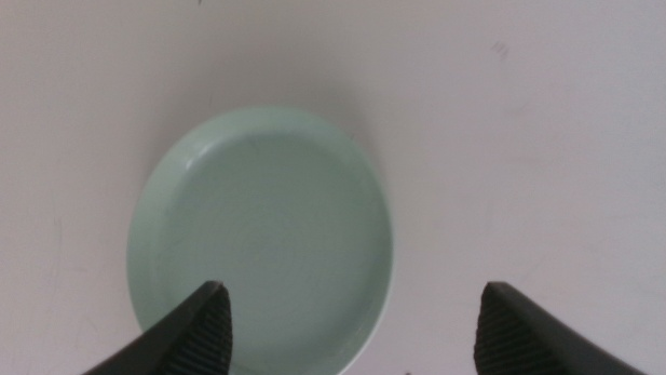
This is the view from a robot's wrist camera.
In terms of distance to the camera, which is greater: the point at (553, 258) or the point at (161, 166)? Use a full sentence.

Comparing how far the point at (553, 258) and the point at (161, 166) are from the camera, the farther is the point at (161, 166).

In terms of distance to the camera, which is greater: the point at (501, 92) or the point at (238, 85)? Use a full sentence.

Comparing how far the point at (501, 92) and the point at (238, 85) are from the camera, the farther is the point at (238, 85).

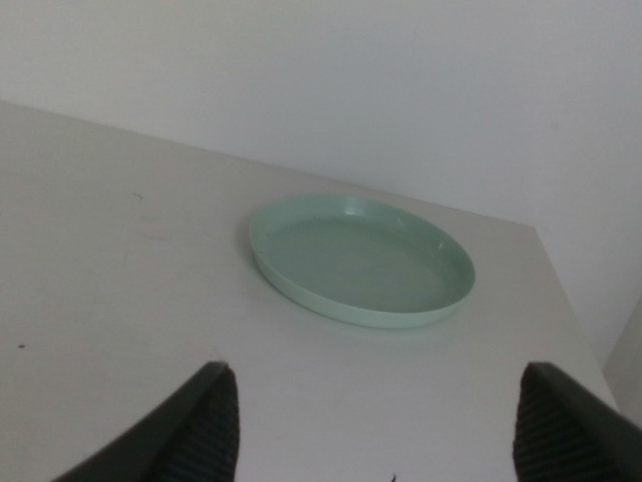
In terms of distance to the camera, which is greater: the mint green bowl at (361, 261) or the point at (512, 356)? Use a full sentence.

Comparing how far the mint green bowl at (361, 261) and the point at (512, 356) are from the camera, the farther is the mint green bowl at (361, 261).

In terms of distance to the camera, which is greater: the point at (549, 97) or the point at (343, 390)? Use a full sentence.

Comparing how far the point at (549, 97) and the point at (343, 390) are from the camera, the farther is the point at (549, 97).

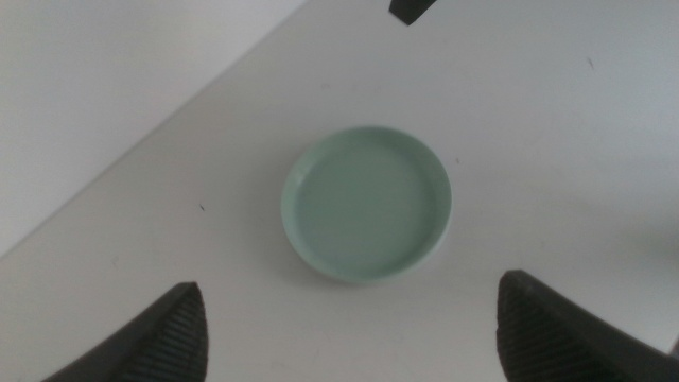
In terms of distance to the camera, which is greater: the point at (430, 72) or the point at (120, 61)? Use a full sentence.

Comparing how far the point at (430, 72) and the point at (120, 61) are from the camera, the farther is the point at (430, 72).

